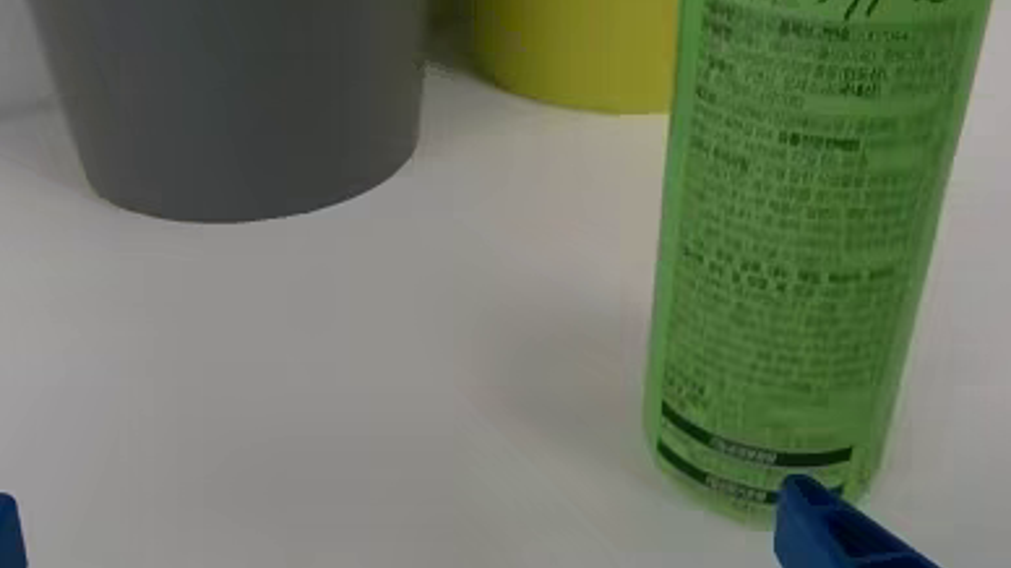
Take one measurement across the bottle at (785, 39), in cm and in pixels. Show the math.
Physical size ≈ 6.1 cm
Endpoints: (677, 14), (972, 82)
Apparent size = √((972 - 677)² + (82 - 14)²) = 303 px
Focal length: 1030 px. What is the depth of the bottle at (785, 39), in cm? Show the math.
Depth = focal length · physical size / apparent size = 1030 · 6.1 / 303 = 20.7 cm
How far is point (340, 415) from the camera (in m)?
0.308
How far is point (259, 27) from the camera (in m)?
0.376
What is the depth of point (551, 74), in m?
0.495
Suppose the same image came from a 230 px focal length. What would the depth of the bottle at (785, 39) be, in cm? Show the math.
Depth = focal length · physical size / apparent size = 230 · 6.1 / 303 = 4.6 cm
